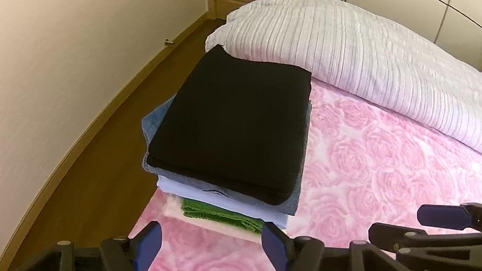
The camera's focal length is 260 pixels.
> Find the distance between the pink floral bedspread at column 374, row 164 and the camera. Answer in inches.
21.7 inches
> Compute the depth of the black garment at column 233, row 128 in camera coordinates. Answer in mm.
364 millimeters
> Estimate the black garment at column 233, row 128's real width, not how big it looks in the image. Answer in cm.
20.4 centimeters
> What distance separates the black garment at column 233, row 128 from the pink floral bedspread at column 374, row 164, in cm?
42.4 centimeters
